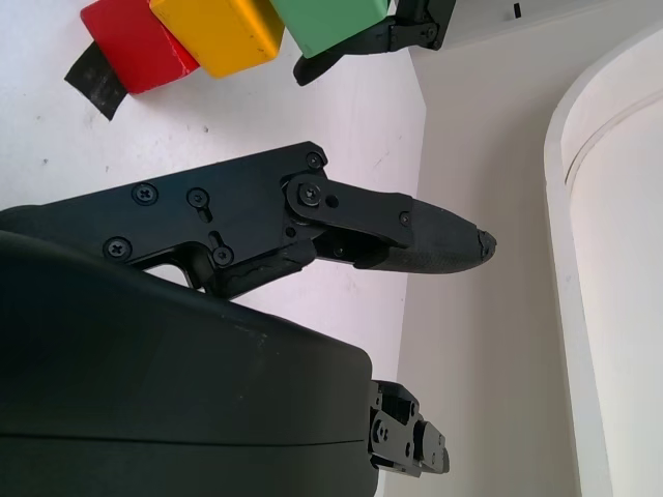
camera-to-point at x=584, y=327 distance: 521 mm
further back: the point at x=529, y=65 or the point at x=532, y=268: the point at x=529, y=65
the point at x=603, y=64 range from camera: 661 mm
